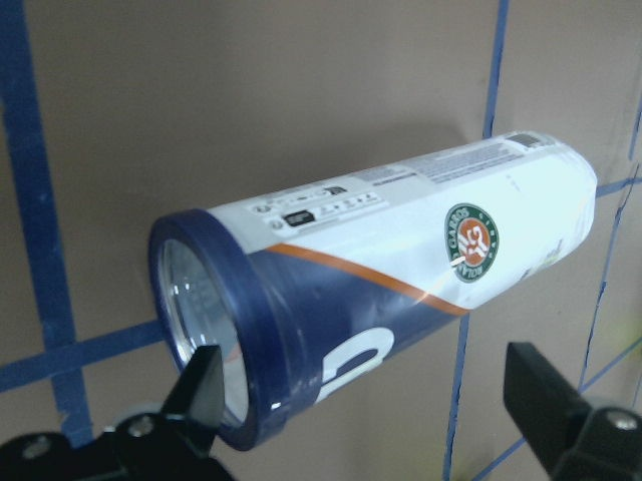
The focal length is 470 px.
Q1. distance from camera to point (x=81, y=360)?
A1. 16.9cm.

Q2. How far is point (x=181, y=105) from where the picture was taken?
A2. 16.7cm.

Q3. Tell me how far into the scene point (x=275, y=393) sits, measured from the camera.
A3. 12.8cm.

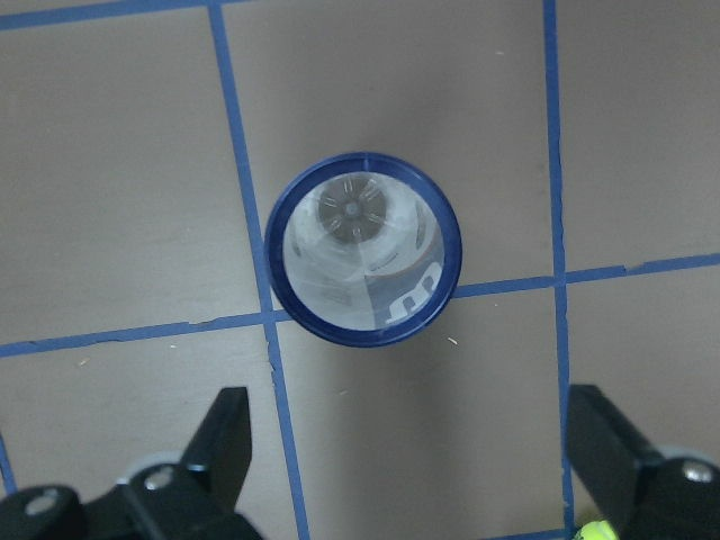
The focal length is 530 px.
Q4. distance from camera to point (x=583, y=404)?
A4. 13.2cm.

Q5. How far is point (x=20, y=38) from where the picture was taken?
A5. 35.2cm.

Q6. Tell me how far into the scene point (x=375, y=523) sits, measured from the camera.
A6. 45.8cm.

